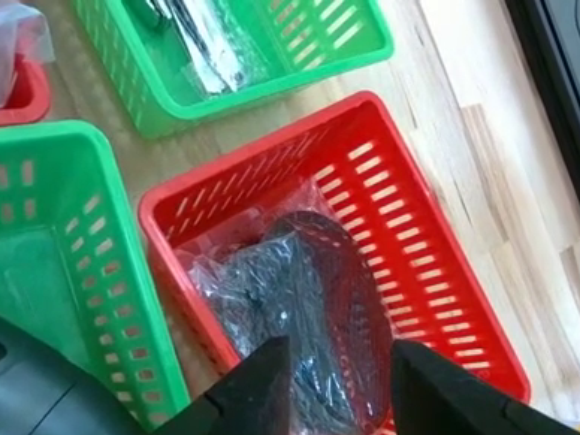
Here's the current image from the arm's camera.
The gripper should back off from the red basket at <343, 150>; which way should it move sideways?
Left.
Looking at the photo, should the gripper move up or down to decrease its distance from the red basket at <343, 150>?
Up.
